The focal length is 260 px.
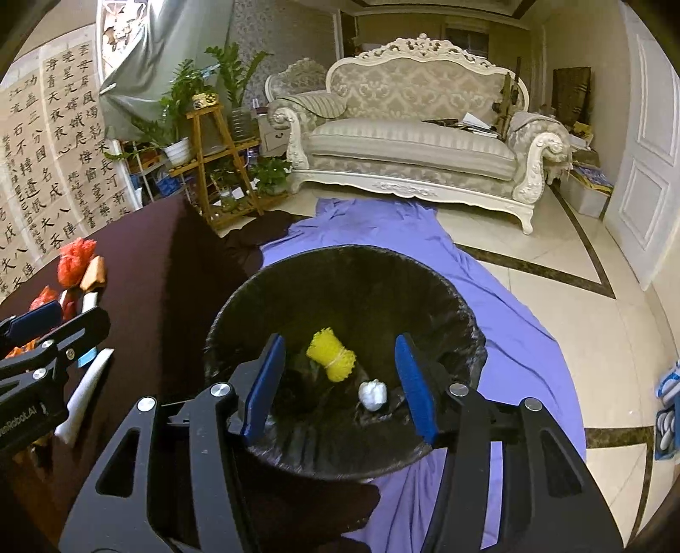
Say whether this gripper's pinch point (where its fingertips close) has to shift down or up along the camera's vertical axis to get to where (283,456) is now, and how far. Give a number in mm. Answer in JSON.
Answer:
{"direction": "down", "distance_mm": 100}

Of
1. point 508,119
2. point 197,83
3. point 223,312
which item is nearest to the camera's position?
point 223,312

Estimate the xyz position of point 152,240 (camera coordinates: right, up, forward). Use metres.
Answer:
(-0.243, 0.045, 0.271)

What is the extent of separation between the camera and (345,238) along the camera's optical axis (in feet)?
4.260

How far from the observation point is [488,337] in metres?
0.802

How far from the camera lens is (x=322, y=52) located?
9.947 ft

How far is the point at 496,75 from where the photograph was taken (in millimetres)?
1217

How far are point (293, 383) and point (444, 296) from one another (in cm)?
23.0

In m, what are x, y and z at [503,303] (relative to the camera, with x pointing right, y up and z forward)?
(0.649, -0.109, 0.905)

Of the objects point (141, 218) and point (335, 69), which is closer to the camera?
point (141, 218)

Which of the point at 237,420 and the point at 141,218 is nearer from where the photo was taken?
the point at 237,420

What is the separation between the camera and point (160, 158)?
3.961 ft

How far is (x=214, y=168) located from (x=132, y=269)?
135.3 centimetres

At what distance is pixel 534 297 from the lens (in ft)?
3.014

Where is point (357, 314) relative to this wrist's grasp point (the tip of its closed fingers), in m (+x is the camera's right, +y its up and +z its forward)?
(0.022, -0.018, 0.244)

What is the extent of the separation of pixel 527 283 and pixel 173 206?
1.297 meters

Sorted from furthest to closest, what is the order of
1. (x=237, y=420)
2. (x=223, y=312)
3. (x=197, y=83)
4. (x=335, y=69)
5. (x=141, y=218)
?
(x=335, y=69) > (x=197, y=83) > (x=141, y=218) > (x=223, y=312) > (x=237, y=420)

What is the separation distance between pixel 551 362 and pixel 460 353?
82.2 cm

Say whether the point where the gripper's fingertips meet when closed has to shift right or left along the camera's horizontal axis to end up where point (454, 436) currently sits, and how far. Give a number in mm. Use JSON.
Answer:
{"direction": "right", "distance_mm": 30}

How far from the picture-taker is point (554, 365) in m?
0.666

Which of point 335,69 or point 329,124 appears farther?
point 335,69

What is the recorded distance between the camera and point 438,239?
4.035 ft

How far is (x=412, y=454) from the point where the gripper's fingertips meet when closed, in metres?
0.109

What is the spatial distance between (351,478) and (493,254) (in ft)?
4.215

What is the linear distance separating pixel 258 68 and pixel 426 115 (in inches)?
83.93

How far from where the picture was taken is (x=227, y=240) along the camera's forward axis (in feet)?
4.546

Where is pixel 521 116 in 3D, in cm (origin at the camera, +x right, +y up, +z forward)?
(105.0, 92.8, 104.8)
